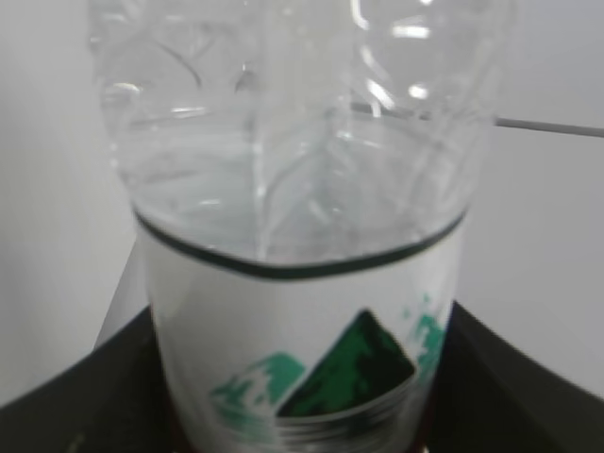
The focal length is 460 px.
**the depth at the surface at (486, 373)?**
7.6 cm

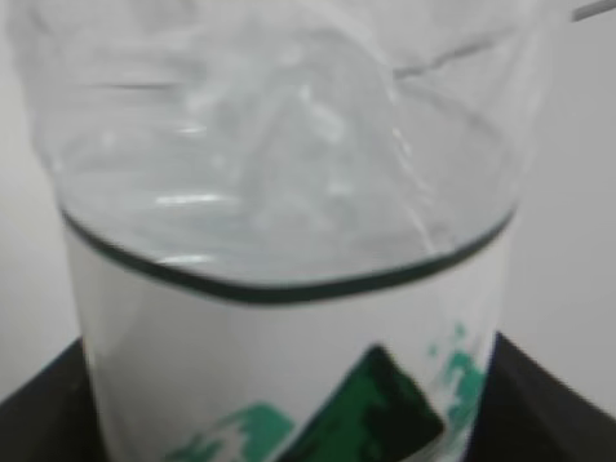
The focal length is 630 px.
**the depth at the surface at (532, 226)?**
33.7 cm

